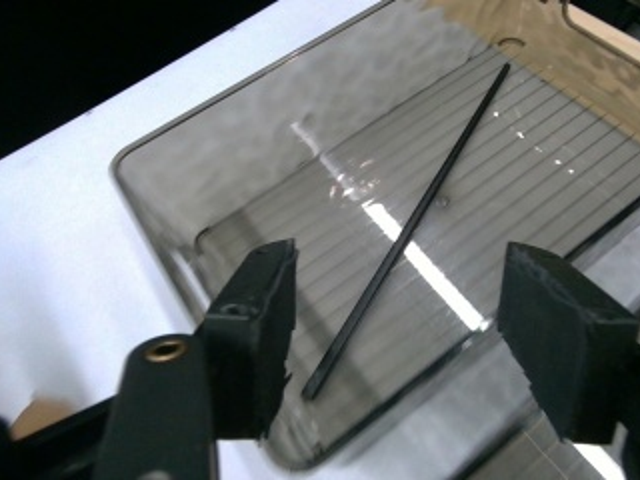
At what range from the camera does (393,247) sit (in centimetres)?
23.2

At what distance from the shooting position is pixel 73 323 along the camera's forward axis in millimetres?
254

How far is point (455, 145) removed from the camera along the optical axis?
254mm

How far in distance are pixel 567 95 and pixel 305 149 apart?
0.165 metres

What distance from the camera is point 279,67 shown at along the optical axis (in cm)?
21.1

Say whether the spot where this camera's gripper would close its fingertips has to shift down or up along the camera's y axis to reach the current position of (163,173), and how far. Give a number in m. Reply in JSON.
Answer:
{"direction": "up", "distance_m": 0.039}

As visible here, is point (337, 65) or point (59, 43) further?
point (59, 43)

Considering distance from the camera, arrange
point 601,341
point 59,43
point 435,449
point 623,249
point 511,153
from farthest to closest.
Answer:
point 59,43 > point 511,153 > point 623,249 > point 435,449 > point 601,341

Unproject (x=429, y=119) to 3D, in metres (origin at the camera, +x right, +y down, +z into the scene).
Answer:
(0.069, -0.076, 0.268)

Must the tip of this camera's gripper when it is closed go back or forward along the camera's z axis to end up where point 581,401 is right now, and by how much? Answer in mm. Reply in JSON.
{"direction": "back", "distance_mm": 44}

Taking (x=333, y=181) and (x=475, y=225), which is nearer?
(x=475, y=225)

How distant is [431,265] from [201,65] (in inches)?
9.20

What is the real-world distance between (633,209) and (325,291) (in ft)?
0.470

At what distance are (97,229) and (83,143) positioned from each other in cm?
7.7

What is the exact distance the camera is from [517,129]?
253 millimetres

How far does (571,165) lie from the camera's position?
23.5 centimetres

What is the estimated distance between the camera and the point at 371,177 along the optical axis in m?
0.257

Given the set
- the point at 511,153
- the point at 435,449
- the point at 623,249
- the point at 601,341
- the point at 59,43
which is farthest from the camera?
the point at 59,43

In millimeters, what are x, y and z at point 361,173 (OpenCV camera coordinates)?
(25, -40, 259)

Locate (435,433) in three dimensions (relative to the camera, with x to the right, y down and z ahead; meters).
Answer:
(0.051, 0.086, 0.190)

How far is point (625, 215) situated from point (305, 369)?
6.01 inches

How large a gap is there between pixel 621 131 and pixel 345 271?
18.0 cm

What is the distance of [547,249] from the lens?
216mm

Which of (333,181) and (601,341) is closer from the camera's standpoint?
(601,341)

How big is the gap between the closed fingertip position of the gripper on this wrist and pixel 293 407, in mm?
118

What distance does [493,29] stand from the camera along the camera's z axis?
275 mm

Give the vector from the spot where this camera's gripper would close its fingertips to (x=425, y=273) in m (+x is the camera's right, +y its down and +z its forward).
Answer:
(0.037, 0.011, 0.113)
